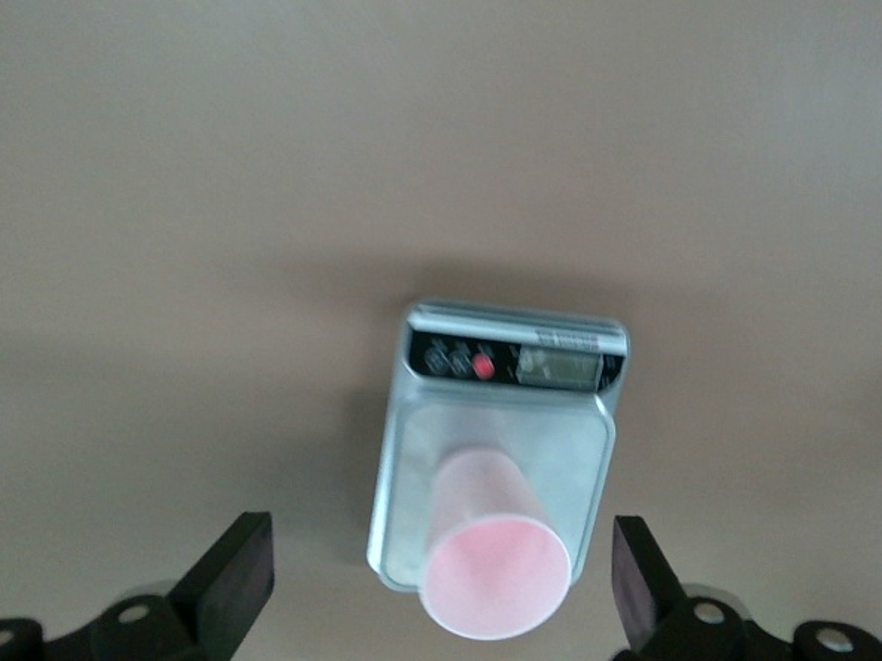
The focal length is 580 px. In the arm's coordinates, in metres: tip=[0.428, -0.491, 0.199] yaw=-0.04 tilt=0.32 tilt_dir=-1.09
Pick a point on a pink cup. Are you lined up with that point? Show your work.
Pink cup: at (492, 557)
Spot straight below the gripper: (409, 293)
Error right in the image ≈ 0.029 m
Error up in the image ≈ -0.102 m
Image right, in the arm's axes = (cos(yaw), sin(yaw)) = (cos(-0.04), sin(-0.04)) = (0.999, -0.040)
Image up, in the arm's axes = (-sin(yaw), cos(yaw)) = (0.040, 0.999)
Move = error right · image right + error up · image up = 0.029 · (0.999, -0.040) + (-0.102) · (0.040, 0.999) = (0.025, -0.103) m
Goal = tip + move = (0.428, -0.491) + (0.025, -0.103) = (0.453, -0.594) m
Length of the move = √(0.025² + (-0.103)²) = 0.106 m
Lined up (within 0.02 m)? 0.106 ≥ 0.02, so no
